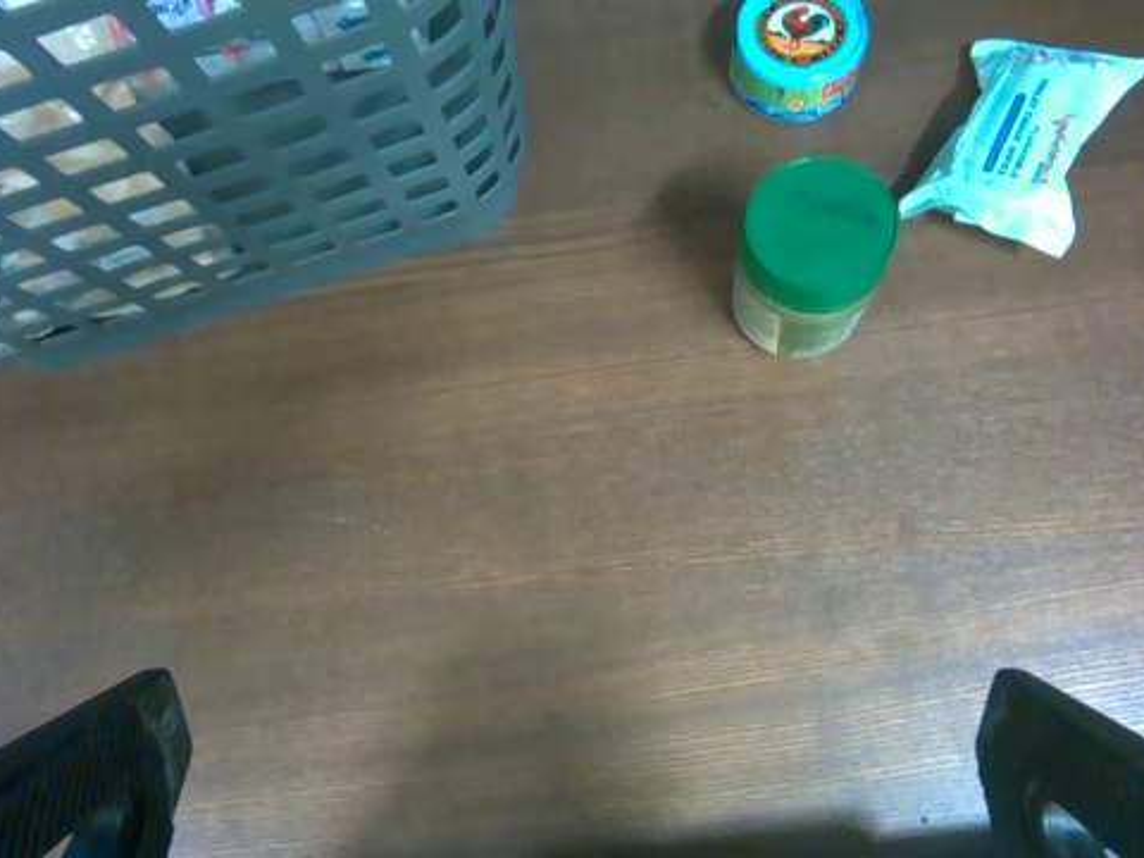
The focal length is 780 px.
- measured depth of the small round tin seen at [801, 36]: 43 centimeters
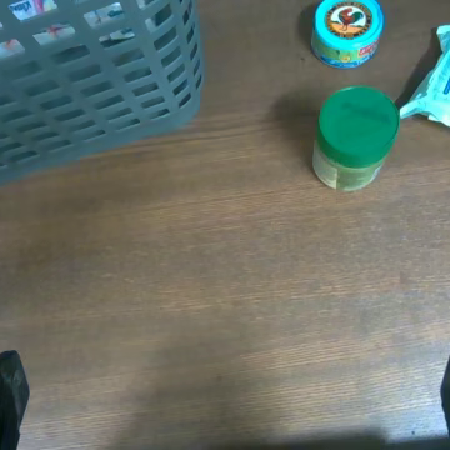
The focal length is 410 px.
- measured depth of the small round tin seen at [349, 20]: 43 centimeters
